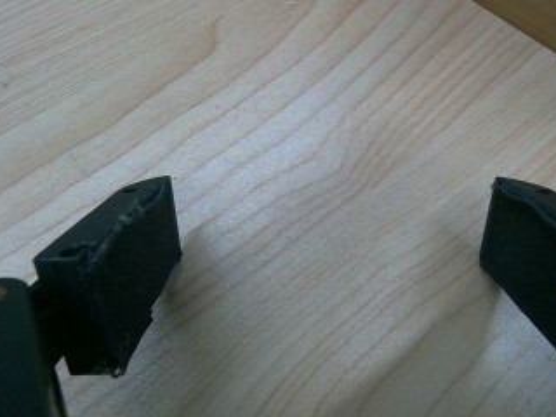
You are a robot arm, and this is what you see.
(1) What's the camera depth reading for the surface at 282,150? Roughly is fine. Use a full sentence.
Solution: From the lens, the surface at 282,150 is about 0.11m away.
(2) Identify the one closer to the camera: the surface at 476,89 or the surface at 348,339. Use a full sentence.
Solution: Comparing how far the surface at 476,89 and the surface at 348,339 are from the camera, the nearer is the surface at 348,339.
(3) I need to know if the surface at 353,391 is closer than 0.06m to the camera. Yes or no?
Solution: no
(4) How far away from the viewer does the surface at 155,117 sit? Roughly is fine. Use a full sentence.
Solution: From where the picture was taken, the surface at 155,117 is about 0.12m away.
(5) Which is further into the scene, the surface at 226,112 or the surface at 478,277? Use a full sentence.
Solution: Given the surface at 226,112 and the surface at 478,277, the farther one from the lens is the surface at 226,112.
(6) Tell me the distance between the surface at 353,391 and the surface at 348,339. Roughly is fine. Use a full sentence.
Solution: A straight line from the surface at 353,391 to the surface at 348,339 would be 0.01m long.
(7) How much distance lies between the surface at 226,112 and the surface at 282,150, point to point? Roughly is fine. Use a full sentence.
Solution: The distance separating the surface at 226,112 and the surface at 282,150 is roughly 0.02m.
